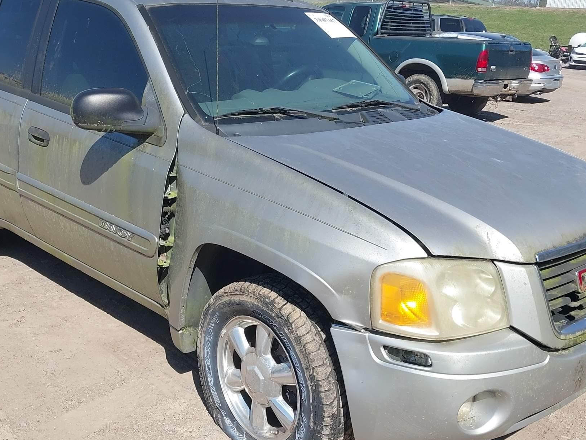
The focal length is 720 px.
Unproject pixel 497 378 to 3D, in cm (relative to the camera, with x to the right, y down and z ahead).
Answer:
(70, 54, 252)

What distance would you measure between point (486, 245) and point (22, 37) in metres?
2.92

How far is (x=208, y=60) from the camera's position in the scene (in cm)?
347

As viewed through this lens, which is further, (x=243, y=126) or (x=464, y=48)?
(x=464, y=48)

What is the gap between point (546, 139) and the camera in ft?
37.8

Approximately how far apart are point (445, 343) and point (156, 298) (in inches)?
57.5

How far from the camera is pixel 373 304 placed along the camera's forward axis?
2.54 metres

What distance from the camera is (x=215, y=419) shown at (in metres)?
3.25

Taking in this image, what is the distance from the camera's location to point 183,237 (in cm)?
317

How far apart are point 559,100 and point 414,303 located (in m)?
16.8

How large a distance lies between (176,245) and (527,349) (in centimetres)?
153

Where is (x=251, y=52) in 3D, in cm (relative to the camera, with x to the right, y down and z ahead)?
(-21, -85, 366)

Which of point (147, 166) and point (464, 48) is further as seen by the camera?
point (464, 48)

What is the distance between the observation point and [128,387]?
3570mm

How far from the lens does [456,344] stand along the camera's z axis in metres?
2.51

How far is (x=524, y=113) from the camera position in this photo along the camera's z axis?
48.7 feet

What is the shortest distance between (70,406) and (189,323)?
28.0 inches

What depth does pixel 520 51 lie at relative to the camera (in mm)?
12165

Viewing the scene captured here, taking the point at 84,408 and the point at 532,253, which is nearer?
the point at 532,253

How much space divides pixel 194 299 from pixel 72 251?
0.99 metres

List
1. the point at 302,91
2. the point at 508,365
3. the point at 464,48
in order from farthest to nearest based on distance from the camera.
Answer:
1. the point at 464,48
2. the point at 302,91
3. the point at 508,365

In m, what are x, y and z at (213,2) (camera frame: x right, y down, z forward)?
(-0.42, -1.15, 3.78)

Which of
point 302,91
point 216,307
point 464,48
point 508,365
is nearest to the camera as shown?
point 508,365
